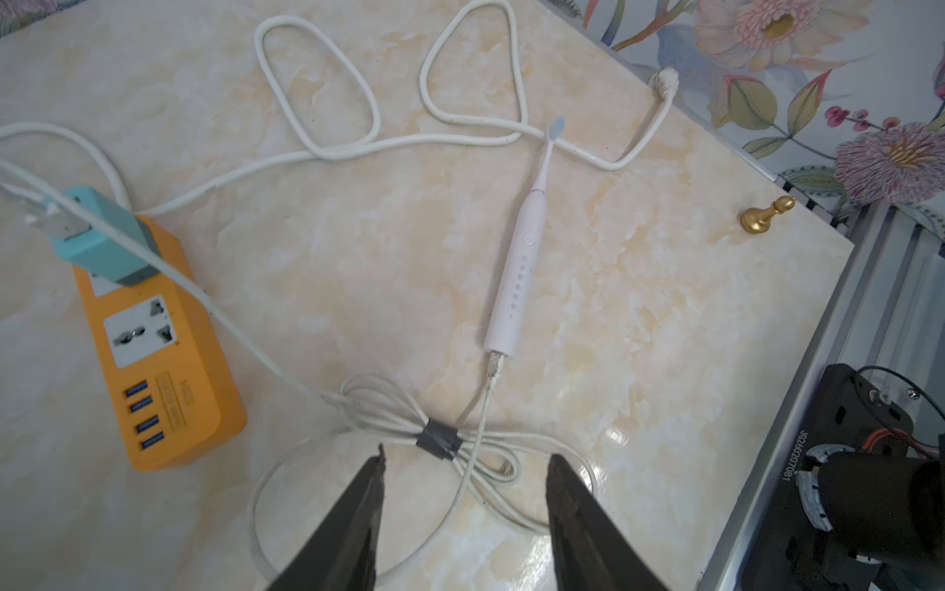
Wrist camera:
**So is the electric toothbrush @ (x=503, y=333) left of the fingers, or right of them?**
Right.

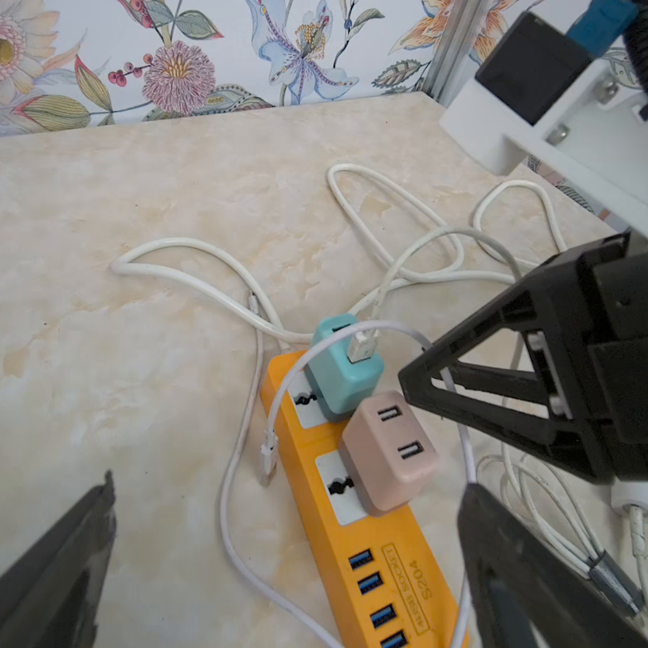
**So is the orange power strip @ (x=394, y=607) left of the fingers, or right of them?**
Right.

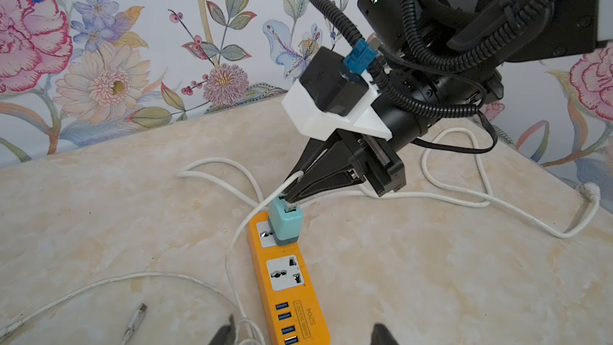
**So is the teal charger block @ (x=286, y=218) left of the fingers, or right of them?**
Left.

